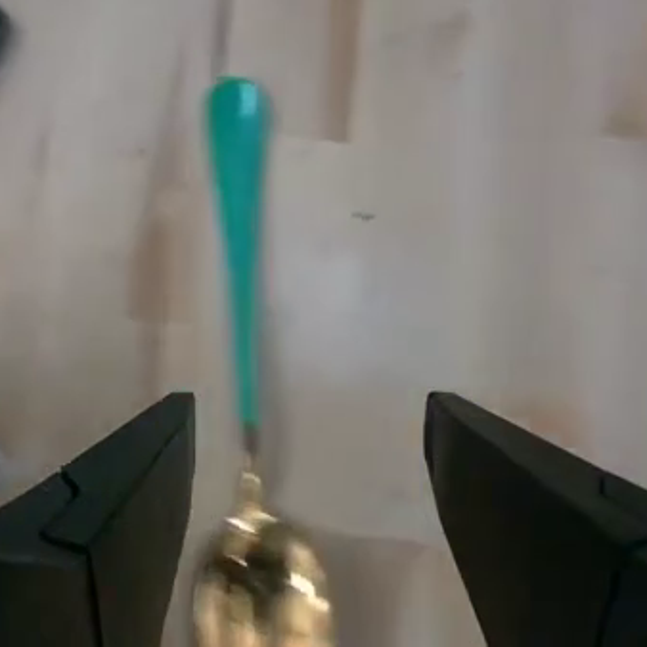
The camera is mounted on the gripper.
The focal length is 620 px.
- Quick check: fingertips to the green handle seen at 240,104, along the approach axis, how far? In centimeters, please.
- Roughly 11.5 centimeters.
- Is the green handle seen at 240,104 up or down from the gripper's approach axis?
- You'd move up.
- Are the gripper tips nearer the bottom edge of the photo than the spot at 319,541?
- No.
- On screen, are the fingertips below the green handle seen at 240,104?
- Yes.
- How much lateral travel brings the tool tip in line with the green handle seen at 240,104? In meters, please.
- It comes to 0.017 meters left.
